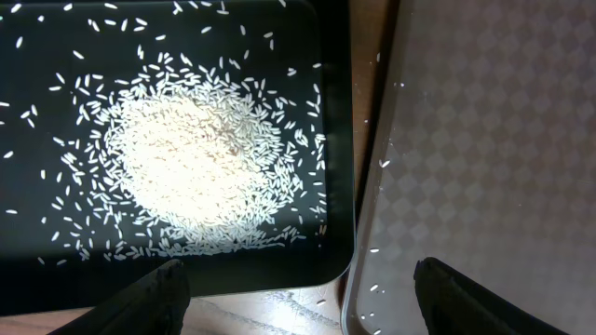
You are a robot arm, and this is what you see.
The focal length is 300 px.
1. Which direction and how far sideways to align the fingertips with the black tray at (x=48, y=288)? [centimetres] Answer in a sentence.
The left/right displacement of the black tray at (x=48, y=288) relative to the tool tip is 16.1 centimetres left.
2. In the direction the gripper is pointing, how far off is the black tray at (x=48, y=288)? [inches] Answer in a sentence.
The forward distance from the fingertips along the approach axis to the black tray at (x=48, y=288) is 2.7 inches.
